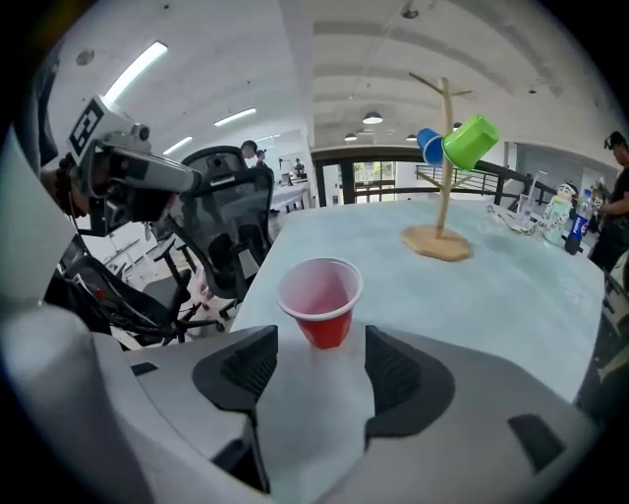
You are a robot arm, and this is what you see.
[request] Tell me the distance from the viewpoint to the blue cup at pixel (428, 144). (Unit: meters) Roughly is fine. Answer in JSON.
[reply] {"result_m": 0.22}
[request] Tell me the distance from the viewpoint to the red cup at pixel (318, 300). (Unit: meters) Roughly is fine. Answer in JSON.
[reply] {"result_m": 0.16}
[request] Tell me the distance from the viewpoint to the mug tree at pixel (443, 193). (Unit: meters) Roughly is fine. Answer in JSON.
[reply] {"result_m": 0.24}
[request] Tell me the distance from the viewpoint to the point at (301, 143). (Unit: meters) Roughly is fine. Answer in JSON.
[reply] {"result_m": 4.27}
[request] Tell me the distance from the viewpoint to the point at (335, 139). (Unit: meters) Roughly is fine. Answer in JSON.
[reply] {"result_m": 4.89}
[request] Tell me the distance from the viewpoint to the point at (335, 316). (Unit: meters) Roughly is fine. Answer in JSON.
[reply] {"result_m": 0.10}
